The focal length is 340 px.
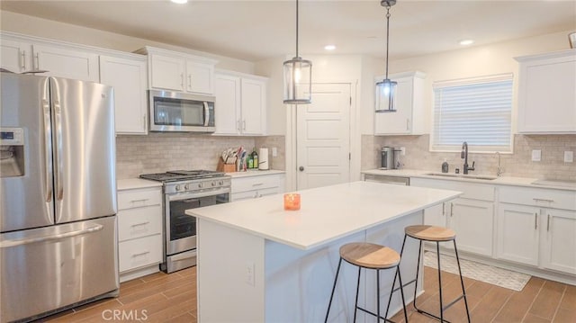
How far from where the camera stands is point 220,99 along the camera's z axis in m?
4.30

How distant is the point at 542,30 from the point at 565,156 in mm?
1325

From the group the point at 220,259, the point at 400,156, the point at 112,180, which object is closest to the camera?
the point at 220,259

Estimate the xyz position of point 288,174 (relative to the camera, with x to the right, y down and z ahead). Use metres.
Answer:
(0.01, 0.17, 4.68)

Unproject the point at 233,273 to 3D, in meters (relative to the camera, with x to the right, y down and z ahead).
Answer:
(-0.30, 0.62, 1.91)

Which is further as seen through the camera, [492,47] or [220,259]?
[492,47]

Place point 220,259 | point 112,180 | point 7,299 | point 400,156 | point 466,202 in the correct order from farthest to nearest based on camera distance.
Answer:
point 400,156
point 466,202
point 112,180
point 7,299
point 220,259

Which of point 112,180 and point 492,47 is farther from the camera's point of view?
point 492,47

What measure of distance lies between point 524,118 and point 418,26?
1.45m

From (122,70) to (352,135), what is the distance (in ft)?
9.23

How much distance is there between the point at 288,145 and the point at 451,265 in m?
2.41

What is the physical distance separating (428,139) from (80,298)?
424cm

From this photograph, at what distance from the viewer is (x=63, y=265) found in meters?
2.60

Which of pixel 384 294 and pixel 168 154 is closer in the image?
pixel 384 294

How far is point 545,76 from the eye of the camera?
3367mm

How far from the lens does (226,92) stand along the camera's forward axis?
14.3 feet

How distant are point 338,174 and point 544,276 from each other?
94.9 inches

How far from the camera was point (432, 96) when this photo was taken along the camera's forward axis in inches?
179

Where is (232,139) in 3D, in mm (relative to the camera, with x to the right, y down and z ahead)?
(-777, -316, 4816)

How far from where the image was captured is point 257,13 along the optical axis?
3.09 metres

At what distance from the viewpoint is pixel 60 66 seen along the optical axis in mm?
2998

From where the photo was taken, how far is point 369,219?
1963mm

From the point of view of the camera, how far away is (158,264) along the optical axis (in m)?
3.51
